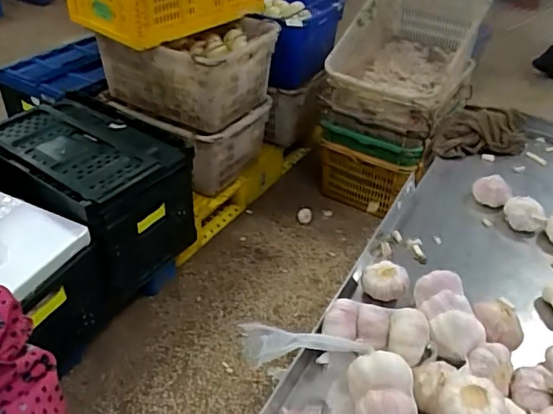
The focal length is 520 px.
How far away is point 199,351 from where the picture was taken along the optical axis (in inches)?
64.37

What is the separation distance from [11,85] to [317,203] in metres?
1.336

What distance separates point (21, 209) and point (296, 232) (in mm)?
1059

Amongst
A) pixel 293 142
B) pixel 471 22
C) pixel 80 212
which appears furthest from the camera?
pixel 293 142

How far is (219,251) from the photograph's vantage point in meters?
2.014

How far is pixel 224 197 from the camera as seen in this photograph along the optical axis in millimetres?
2004

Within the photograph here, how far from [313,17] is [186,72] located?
616 mm

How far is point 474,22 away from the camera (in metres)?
1.999

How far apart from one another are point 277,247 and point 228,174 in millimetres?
347

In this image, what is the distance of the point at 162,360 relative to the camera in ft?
5.258

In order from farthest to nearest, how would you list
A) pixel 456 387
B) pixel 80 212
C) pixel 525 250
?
1. pixel 80 212
2. pixel 525 250
3. pixel 456 387

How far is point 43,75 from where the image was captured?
2013mm

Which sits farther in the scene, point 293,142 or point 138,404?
point 293,142

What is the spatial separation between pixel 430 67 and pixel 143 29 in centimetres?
125.4

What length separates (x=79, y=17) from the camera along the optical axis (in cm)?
173.2

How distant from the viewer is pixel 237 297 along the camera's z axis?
1.812 m

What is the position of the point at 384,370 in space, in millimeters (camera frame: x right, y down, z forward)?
(113, 172, 545)

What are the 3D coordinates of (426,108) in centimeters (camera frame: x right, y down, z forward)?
(50.9, -33.4, 177.6)

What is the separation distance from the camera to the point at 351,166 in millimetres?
2077

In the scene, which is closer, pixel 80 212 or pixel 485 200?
pixel 485 200

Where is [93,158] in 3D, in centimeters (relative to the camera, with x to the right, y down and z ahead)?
(-53.0, -14.0, 147.7)

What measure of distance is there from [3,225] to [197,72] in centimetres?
73.3

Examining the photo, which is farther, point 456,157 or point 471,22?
point 471,22
